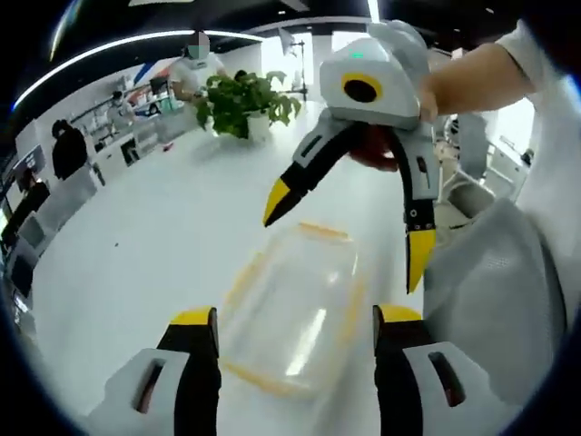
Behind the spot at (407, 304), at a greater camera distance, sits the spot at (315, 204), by 17 centimeters.
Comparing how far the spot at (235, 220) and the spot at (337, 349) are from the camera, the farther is the spot at (235, 220).
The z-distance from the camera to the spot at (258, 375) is 16 centimeters.
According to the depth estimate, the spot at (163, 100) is 258 centimeters from the camera.
